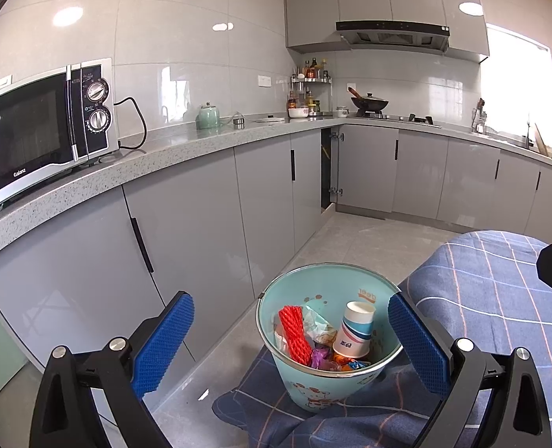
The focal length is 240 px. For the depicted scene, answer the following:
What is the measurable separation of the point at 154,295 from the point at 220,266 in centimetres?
27.6

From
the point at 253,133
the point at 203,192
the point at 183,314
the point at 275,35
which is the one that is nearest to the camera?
the point at 183,314

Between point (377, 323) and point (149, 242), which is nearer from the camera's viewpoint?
point (377, 323)

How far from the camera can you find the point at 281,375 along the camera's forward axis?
0.314 m

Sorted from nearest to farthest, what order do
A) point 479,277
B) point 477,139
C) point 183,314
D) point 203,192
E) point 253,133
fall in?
point 183,314, point 479,277, point 203,192, point 253,133, point 477,139

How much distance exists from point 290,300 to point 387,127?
5.147 ft

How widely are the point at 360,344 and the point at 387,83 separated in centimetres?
223.4

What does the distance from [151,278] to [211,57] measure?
1.303 m

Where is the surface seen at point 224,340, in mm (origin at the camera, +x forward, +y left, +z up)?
(906, 220, -478)

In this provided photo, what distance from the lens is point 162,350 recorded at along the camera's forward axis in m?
0.076

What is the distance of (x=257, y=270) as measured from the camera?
102.9cm

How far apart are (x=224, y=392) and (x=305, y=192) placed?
1.044 meters

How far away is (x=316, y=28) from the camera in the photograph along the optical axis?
1.570 meters

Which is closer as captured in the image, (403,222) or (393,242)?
(393,242)

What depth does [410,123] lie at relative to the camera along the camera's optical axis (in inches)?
55.79

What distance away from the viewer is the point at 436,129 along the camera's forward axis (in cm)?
131.6

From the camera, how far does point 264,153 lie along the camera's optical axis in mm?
893

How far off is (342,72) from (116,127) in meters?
1.996

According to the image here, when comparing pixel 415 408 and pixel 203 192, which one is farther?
pixel 203 192

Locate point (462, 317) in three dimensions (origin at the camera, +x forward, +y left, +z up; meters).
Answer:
(0.231, -0.243, -0.123)

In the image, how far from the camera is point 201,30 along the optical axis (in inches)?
41.02

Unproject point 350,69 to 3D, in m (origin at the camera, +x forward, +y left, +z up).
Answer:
(1.880, -0.681, 1.467)

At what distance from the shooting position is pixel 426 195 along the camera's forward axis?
1.556 meters
